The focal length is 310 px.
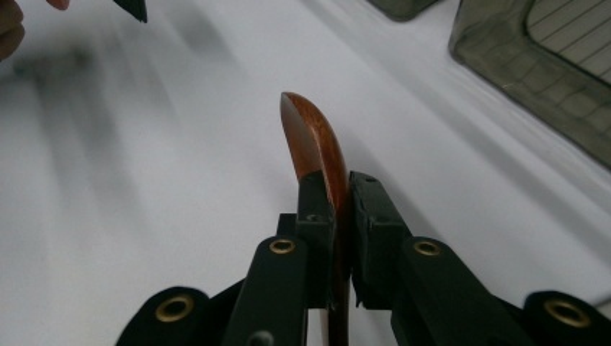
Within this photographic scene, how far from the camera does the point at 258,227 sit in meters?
0.144

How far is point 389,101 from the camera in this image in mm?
161

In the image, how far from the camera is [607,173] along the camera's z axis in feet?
0.409

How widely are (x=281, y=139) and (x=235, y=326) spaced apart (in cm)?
12.3

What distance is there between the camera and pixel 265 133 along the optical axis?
167 mm

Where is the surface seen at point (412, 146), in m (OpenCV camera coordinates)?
(0.051, -0.013, 0.147)

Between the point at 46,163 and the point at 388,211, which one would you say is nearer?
the point at 388,211

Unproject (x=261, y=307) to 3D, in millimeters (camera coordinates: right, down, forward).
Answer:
(-7, 22, 51)

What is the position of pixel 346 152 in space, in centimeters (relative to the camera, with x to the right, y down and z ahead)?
(2.0, -1.0, 15.3)

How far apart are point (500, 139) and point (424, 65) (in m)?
0.056

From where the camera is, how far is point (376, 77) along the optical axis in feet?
0.557

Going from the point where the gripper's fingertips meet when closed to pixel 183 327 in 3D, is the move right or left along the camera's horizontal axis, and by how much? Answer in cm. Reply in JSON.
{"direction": "left", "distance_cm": 2.9}

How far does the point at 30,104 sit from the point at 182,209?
157 millimetres

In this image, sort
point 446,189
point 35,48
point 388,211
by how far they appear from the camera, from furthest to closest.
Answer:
point 35,48 → point 446,189 → point 388,211

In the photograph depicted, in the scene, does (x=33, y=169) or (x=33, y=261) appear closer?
(x=33, y=261)

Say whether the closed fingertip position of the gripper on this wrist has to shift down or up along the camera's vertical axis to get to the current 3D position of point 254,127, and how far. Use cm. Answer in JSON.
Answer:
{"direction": "up", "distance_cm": 3.1}

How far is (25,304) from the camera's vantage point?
0.490 feet

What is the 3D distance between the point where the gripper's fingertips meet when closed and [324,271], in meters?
0.043

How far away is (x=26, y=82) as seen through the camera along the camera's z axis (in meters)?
0.228

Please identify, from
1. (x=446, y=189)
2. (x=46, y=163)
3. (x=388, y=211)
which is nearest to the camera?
(x=388, y=211)

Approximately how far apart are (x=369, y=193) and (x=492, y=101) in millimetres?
104

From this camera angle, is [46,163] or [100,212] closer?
[100,212]

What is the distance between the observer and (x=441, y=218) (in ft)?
0.426

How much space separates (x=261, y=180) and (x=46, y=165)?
0.140 meters

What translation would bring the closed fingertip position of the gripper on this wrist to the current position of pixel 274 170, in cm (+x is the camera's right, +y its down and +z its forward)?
(-2.4, -0.8, 4.3)

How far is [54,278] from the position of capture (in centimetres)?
15.3

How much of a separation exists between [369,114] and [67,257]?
0.556 ft
